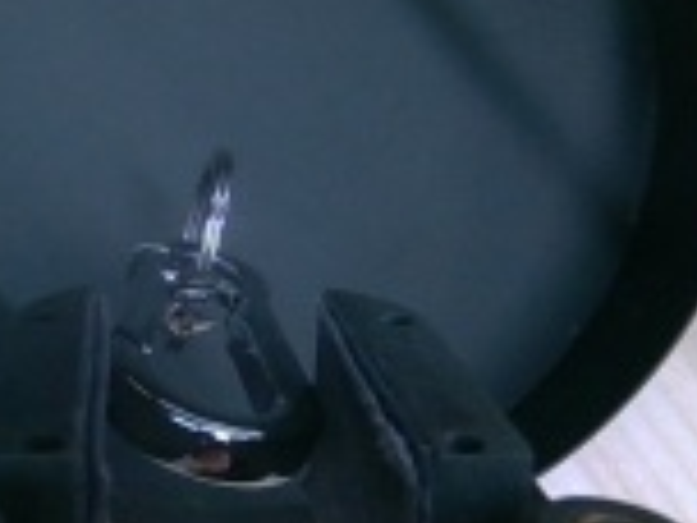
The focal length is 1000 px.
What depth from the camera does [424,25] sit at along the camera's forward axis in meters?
0.189

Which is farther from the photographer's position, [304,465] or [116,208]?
[116,208]

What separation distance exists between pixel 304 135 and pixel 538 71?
44 mm

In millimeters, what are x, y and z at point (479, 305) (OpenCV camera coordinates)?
(22, 8, 191)

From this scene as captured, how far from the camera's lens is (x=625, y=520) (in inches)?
3.04

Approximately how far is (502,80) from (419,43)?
16 mm

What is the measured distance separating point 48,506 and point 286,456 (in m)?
0.040

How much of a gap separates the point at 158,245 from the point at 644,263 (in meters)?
0.084

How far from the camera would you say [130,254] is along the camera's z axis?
175 millimetres

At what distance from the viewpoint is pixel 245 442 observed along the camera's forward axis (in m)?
0.107

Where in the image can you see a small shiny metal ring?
[199,369]

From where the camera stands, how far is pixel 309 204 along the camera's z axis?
184 millimetres

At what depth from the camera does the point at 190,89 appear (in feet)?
0.587

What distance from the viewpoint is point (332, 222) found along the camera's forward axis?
18.5cm

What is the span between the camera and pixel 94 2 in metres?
0.175

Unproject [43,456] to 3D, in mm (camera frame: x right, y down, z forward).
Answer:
(-23, 15, 71)
